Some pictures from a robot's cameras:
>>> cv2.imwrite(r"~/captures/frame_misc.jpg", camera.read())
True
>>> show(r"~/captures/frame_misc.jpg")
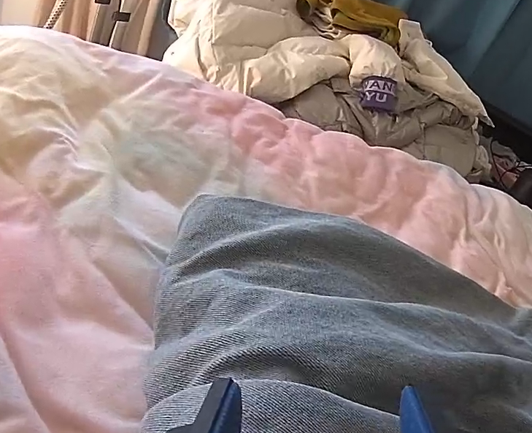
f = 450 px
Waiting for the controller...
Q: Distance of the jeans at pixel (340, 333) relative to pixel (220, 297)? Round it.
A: 2 in
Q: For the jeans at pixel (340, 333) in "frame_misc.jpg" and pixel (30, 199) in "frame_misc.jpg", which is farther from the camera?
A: pixel (30, 199) in "frame_misc.jpg"
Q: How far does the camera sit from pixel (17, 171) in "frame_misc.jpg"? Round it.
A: 12 in
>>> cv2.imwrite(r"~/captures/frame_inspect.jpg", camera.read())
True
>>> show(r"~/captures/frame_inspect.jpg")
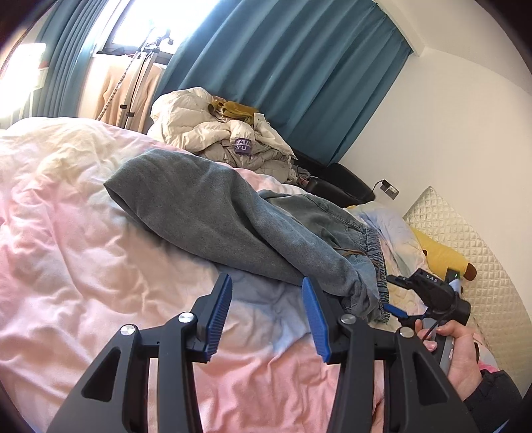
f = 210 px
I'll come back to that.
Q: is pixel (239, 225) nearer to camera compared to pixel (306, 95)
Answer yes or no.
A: yes
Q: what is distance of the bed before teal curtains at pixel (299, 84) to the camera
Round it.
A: 50 in
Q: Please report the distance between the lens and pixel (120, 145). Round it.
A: 13 in
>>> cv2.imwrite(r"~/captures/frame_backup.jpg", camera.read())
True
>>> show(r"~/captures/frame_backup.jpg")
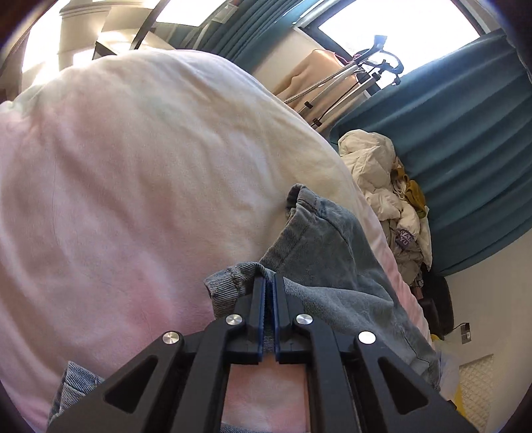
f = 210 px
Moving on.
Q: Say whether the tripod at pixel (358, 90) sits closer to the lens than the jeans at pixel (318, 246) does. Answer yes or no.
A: no
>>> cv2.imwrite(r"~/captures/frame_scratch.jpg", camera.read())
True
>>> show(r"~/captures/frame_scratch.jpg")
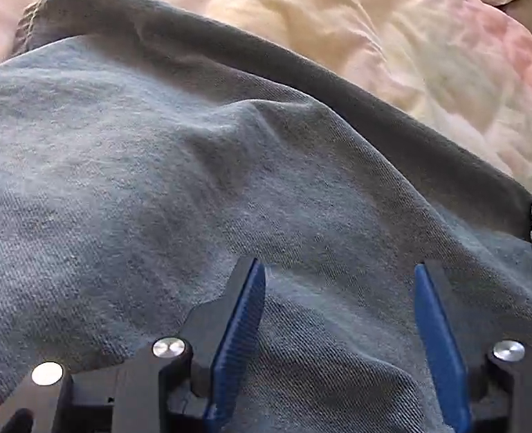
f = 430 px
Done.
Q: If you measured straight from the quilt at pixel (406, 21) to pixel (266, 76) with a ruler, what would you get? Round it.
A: 7 in
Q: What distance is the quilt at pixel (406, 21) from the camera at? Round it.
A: 13 in
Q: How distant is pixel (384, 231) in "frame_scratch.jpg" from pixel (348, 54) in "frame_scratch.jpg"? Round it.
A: 6 in
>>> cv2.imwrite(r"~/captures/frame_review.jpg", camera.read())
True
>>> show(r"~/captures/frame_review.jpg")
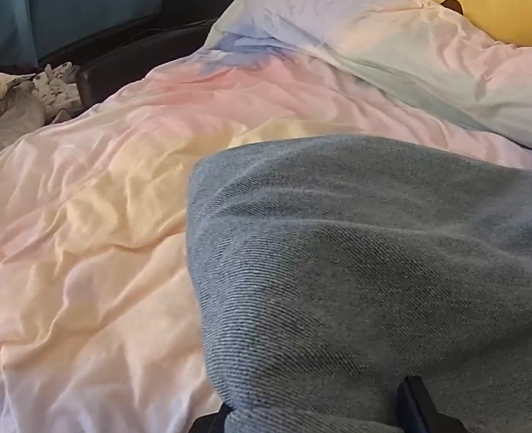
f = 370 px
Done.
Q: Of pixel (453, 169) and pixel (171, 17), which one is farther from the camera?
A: pixel (171, 17)
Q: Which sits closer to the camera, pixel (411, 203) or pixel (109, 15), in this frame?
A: pixel (411, 203)
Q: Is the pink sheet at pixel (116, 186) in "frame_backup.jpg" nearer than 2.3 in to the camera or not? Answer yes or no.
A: no
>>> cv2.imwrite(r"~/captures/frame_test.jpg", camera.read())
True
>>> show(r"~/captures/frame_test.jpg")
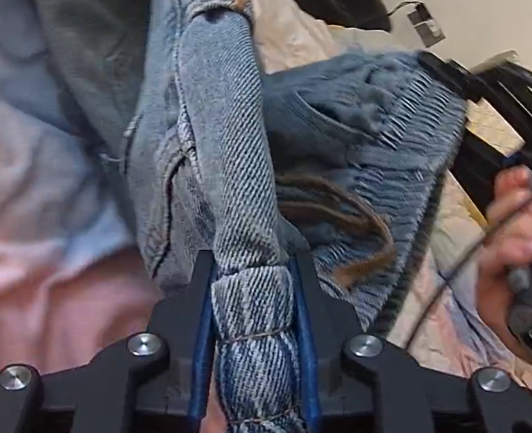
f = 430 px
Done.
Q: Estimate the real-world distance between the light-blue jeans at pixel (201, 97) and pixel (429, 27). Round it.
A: 61 in
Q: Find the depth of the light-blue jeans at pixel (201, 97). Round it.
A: 5 in
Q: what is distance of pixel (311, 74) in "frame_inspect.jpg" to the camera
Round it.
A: 48 in
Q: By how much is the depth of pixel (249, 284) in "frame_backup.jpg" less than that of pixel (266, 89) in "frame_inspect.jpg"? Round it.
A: 43 in
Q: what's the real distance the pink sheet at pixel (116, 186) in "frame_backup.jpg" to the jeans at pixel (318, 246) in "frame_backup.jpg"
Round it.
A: 7 in
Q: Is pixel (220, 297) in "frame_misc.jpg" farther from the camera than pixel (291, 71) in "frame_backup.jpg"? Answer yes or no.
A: no
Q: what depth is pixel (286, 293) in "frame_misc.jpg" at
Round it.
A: 8 in
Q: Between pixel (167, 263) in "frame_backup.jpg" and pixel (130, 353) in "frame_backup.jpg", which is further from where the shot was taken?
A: pixel (167, 263) in "frame_backup.jpg"
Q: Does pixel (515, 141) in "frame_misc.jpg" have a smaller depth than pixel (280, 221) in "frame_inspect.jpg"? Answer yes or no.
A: no
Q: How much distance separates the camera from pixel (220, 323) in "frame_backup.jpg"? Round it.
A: 3 in
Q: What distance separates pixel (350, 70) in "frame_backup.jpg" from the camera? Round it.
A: 27 in
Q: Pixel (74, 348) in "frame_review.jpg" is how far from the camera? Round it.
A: 8 in
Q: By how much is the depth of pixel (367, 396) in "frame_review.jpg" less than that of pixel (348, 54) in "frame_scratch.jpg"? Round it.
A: 7 in
